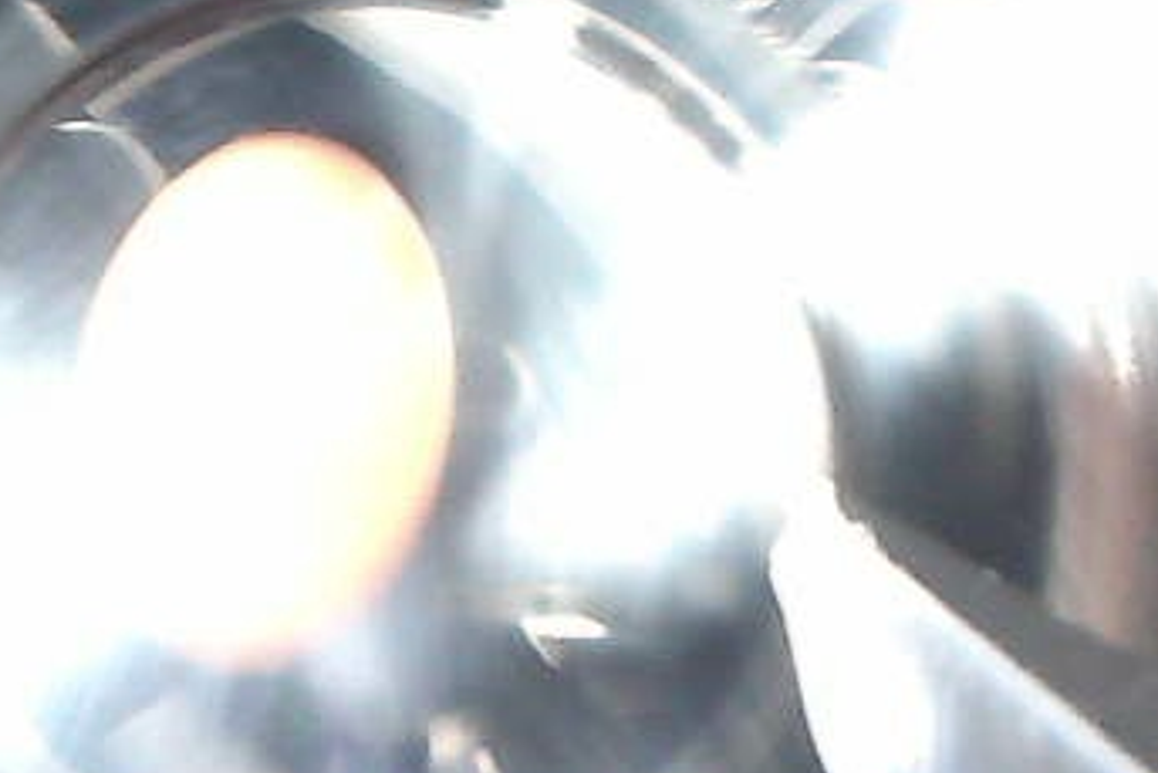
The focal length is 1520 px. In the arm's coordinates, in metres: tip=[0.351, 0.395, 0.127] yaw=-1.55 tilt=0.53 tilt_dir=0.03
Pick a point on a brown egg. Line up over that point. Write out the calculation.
Brown egg: at (268, 325)
Spot straight below the gripper: (372, 504)
Gap right in the image ~ -0.011 m
Gap up in the image ~ 0.018 m
Image right, in the arm's axes = (cos(yaw), sin(yaw)) = (cos(-1.55), sin(-1.55)) = (0.021, -1.000)
Image up, in the arm's axes = (-sin(yaw), cos(yaw)) = (1.000, 0.021)
Move = gap right * image right + gap up * image up = -0.011 * (0.021, -1.000) + 0.018 * (1.000, 0.021) = (0.018, 0.011) m
New position = tip + move = (0.351, 0.395) + (0.018, 0.011) = (0.369, 0.406) m
Distance to move = sqrt(0.018**2 + 0.011**2) = 0.021 m
Lined up already (within 0.02 m)? 0.021 >= 0.02, so no
